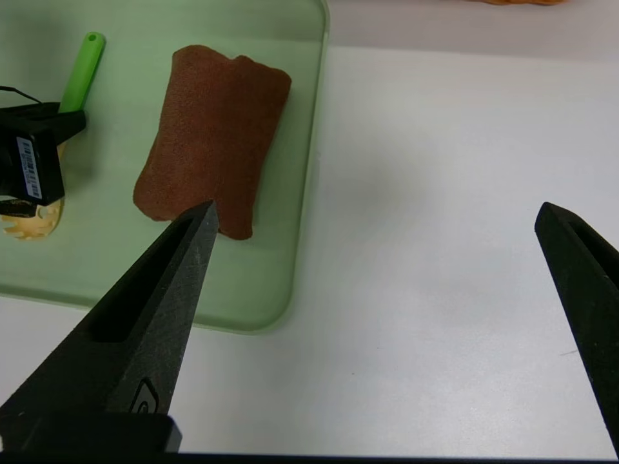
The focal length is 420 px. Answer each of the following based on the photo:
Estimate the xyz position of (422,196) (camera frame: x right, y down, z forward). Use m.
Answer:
(0.083, -0.026, 0.300)

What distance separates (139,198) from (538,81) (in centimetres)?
29.4

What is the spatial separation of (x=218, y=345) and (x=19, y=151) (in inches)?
7.20

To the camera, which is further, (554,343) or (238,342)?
(238,342)

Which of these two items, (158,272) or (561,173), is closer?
(158,272)

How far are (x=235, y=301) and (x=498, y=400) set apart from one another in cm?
20.0

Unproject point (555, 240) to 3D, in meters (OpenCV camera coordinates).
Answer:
(0.065, 0.002, 0.105)

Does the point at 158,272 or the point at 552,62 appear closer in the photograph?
the point at 158,272

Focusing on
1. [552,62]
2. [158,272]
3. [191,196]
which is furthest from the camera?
[552,62]

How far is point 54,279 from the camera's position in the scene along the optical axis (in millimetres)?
351

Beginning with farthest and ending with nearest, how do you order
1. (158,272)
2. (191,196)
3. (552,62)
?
(552,62) → (191,196) → (158,272)

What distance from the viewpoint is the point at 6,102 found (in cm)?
37.5

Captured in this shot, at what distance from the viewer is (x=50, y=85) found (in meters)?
0.368

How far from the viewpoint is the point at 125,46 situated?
0.357 m

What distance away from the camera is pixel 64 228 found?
353 mm

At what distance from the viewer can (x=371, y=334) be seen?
29.8 cm

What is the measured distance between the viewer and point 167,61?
349mm

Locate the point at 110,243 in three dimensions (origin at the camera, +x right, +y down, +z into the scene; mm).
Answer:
(-158, 10, 344)

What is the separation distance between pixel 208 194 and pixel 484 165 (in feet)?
0.632

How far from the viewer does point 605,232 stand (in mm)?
273

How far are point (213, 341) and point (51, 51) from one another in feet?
0.929

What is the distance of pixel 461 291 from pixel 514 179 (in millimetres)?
88

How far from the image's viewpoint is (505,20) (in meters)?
0.301
